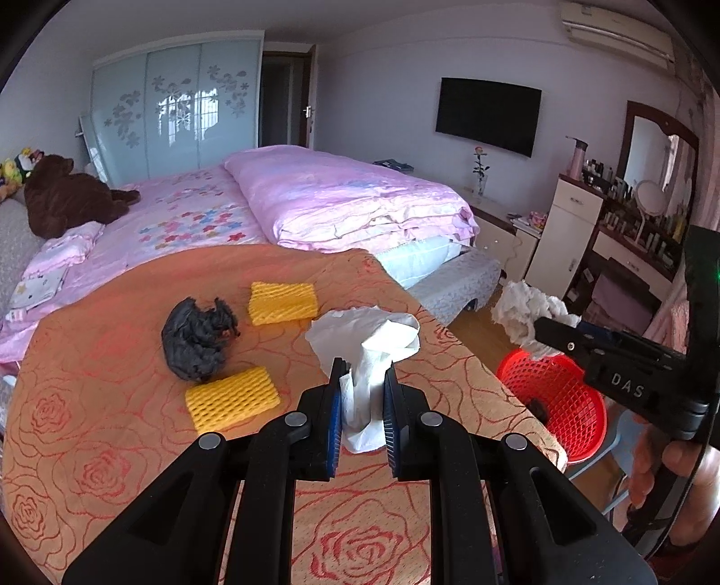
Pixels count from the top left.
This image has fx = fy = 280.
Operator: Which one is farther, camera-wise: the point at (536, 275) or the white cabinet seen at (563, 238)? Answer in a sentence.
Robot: Ranking the point at (536, 275) and the white cabinet seen at (563, 238) by depth, the farther comes out as the point at (536, 275).
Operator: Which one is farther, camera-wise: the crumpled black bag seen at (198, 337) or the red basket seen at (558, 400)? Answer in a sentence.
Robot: Ranking the crumpled black bag seen at (198, 337) and the red basket seen at (558, 400) by depth, the farther comes out as the red basket.
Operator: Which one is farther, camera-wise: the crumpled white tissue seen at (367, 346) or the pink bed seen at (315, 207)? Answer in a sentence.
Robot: Ranking the crumpled white tissue seen at (367, 346) and the pink bed seen at (315, 207) by depth, the farther comes out as the pink bed.
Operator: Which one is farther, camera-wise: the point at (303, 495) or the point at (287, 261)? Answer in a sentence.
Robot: Ranking the point at (303, 495) and the point at (287, 261) by depth, the farther comes out as the point at (287, 261).
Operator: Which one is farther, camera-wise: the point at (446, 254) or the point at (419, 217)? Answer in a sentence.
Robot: Ranking the point at (446, 254) and the point at (419, 217) by depth, the farther comes out as the point at (446, 254).
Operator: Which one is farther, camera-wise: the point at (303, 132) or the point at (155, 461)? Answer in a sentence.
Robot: Ranking the point at (303, 132) and the point at (155, 461) by depth, the farther comes out as the point at (303, 132).
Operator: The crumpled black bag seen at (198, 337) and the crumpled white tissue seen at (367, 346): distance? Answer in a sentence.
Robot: Measured point to point, the crumpled black bag seen at (198, 337) and the crumpled white tissue seen at (367, 346) are 7.6 in apart.
